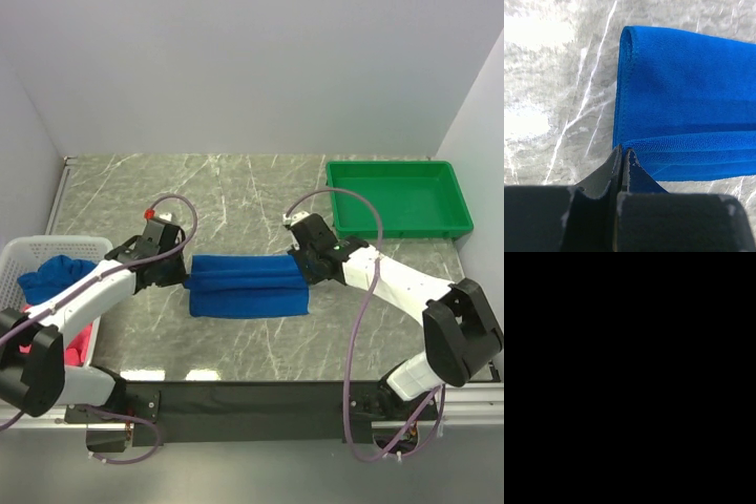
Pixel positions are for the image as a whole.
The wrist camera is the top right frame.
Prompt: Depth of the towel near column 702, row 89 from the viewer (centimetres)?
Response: 22.2 cm or so.

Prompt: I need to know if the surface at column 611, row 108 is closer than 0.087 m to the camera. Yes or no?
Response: No.

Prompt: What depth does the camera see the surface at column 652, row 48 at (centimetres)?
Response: The surface at column 652, row 48 sits about 19.5 cm away.

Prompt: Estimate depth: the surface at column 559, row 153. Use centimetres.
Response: The surface at column 559, row 153 sits about 21.1 cm away.

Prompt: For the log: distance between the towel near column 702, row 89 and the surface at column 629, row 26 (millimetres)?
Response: Roughly 100 mm.

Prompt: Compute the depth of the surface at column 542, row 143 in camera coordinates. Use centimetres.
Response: Depth: 20.4 cm.

